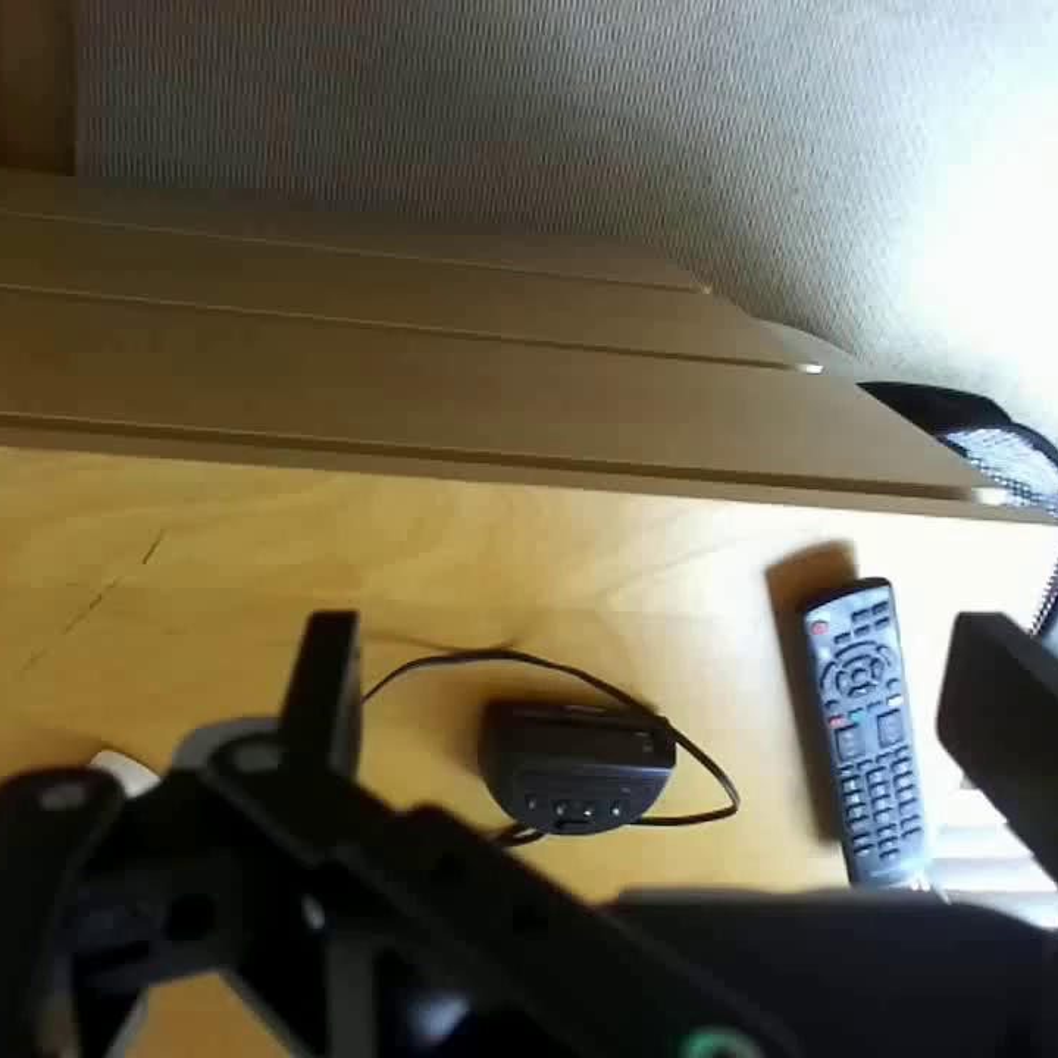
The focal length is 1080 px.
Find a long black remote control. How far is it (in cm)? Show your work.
Location: (851, 634)
Endpoints: (825, 741), (911, 727)
Size in the image = √((911 − 825)² + (741 − 727)²) = 87 px
True size ≈ 4.6 cm
Depth = focal length × true size / size in the image = 1080 × 4.6 / 87 = 57.1 cm
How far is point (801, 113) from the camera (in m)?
1.20
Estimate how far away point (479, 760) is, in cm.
56.5
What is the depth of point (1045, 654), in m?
0.14
